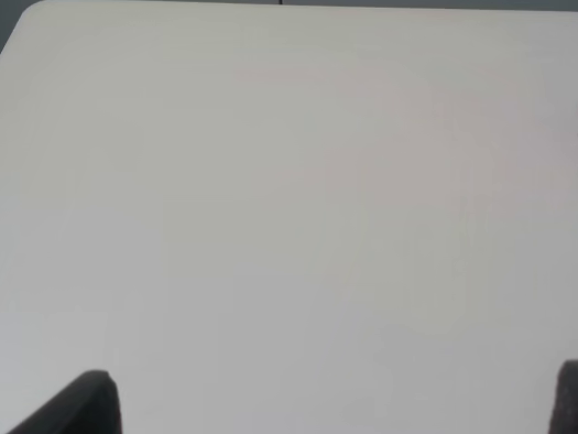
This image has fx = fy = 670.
From this vantage point, how far off is the spot at 244,85 in millimeters? Digits only.
Answer:
583
Along the viewing direction, how far away is the spot at 567,259 in millimeters? Digits only.
Answer:
463
The spot at 334,87 or the spot at 374,301: which one is nearer the camera?
Answer:
spot at 374,301
